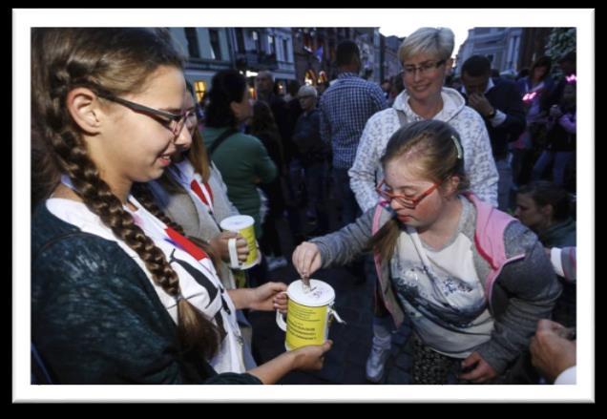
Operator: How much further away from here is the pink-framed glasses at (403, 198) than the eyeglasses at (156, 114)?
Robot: 197 mm
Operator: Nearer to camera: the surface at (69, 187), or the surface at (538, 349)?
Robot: The surface at (69, 187)
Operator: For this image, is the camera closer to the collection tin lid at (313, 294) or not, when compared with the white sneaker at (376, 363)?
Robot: Yes
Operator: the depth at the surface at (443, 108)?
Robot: 1163 mm
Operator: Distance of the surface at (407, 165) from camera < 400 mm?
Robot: No
